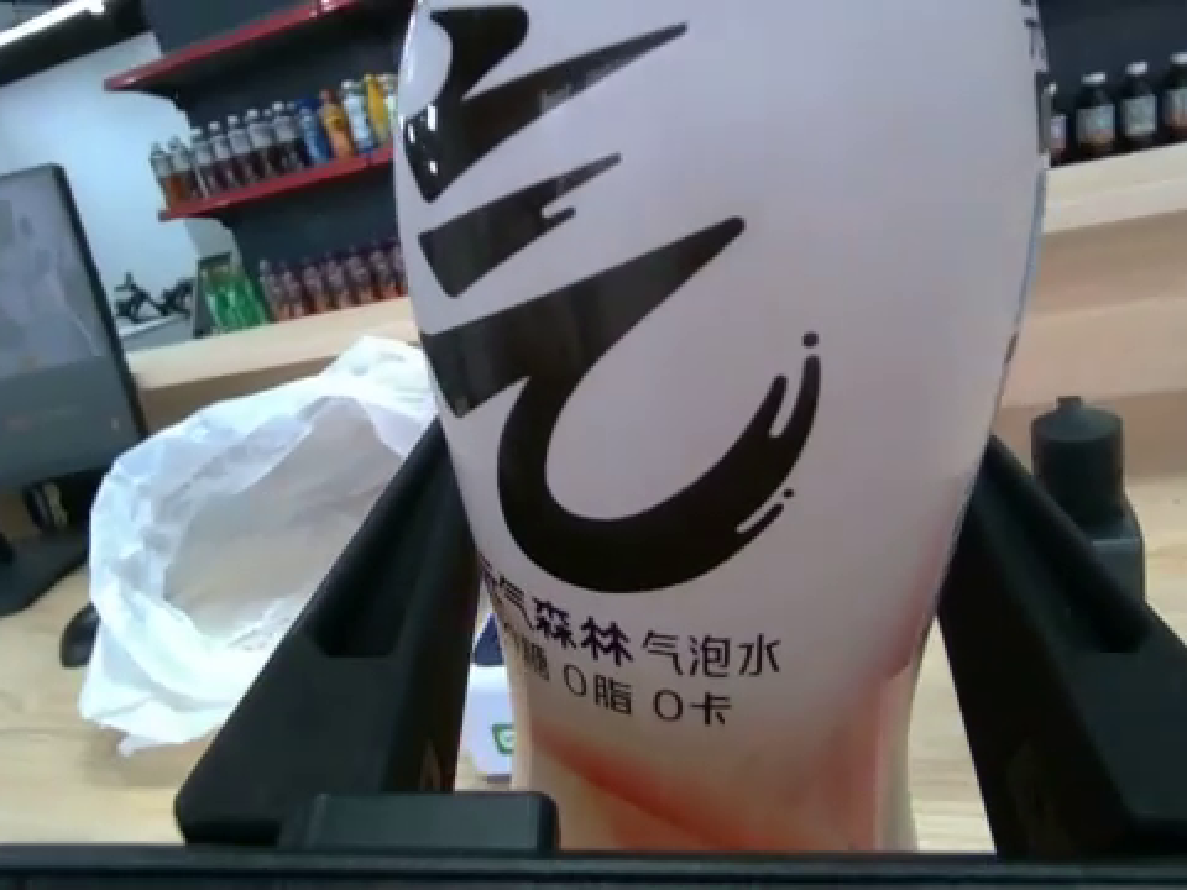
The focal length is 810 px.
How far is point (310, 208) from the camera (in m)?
2.311
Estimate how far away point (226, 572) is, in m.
0.674
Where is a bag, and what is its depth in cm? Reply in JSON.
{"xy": [236, 498], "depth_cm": 69.2}
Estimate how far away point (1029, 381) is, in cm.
61.5
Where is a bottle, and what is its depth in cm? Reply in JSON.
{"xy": [1180, 85], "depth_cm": 160.0}
